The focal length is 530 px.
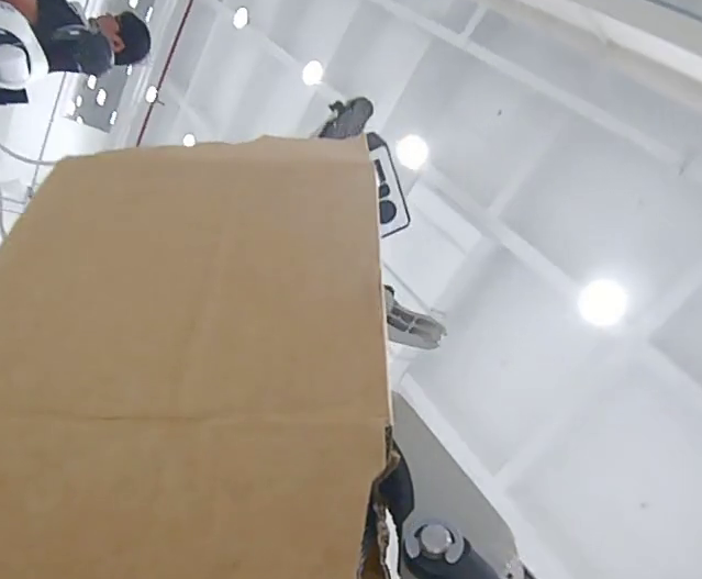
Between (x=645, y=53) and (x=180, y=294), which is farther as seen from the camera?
(x=645, y=53)

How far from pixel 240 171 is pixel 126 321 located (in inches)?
2.04

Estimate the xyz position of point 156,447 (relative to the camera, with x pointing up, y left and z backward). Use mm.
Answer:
(-24, 30, -78)

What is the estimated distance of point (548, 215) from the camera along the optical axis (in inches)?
218.14

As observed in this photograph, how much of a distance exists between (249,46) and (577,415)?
658.4 cm

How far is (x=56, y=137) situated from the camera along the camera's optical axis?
324.07 inches

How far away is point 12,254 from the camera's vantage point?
11.0 centimetres

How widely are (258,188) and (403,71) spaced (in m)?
6.959

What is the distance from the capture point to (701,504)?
4070 mm

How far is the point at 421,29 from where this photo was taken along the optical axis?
21.460 ft

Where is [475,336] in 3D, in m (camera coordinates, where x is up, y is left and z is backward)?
(-0.503, -1.346, -5.684)

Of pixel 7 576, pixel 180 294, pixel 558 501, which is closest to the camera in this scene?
pixel 7 576

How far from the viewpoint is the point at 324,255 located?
0.110 m

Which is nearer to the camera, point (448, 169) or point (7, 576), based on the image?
point (7, 576)

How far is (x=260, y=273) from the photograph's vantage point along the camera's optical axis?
10.6 centimetres

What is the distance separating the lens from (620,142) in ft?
17.375

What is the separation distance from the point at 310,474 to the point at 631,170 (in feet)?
19.296

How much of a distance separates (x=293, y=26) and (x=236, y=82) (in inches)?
43.04

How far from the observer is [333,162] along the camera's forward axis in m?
0.140

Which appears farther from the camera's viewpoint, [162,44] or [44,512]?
[162,44]

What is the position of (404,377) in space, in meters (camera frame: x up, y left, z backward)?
(-1.015, -0.629, -6.089)

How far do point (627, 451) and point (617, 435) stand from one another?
165 millimetres

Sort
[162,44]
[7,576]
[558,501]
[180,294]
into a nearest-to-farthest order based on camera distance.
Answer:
[7,576]
[180,294]
[558,501]
[162,44]
